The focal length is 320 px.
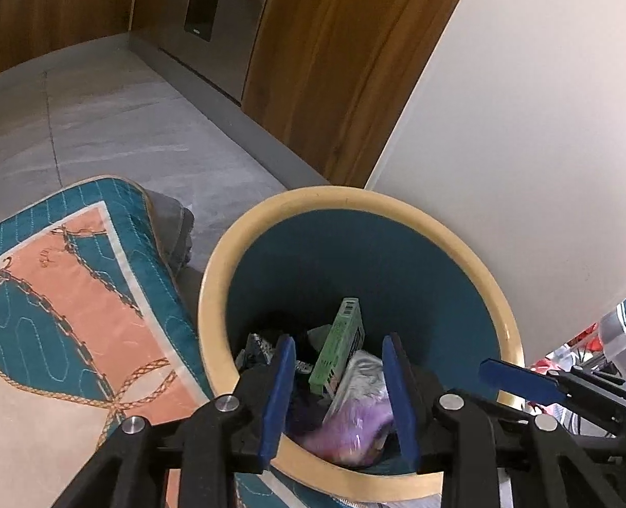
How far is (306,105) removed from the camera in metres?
0.53

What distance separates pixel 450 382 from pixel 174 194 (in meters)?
0.58

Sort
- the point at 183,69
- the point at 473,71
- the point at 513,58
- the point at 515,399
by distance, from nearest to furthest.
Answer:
1. the point at 515,399
2. the point at 513,58
3. the point at 473,71
4. the point at 183,69

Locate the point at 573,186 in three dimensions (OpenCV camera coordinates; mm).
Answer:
(229, -64, 205)

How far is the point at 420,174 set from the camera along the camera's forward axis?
32.2 cm

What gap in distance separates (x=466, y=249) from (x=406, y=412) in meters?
0.24

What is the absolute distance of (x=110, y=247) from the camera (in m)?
0.21

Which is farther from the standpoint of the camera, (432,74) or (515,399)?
(432,74)

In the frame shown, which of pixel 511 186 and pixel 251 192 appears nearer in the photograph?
pixel 511 186

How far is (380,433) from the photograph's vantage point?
25.1cm

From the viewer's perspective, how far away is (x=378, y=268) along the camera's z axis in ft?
1.09

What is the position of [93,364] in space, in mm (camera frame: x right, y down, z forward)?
(-142, 68, 157)

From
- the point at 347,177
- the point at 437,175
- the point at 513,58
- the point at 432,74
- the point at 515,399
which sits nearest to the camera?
the point at 515,399

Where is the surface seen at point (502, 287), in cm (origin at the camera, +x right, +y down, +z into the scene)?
(20.5, 3.5, 29.7)

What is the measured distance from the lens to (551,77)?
181 millimetres

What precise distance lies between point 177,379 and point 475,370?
0.805 feet

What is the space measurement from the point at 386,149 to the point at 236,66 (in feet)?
1.63

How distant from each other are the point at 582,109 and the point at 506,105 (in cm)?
7.3

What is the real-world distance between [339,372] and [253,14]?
0.68 m

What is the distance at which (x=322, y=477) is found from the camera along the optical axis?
129 millimetres

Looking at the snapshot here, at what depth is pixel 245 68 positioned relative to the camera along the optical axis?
60.3 centimetres

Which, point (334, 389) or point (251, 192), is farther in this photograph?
point (251, 192)

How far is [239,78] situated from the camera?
632mm
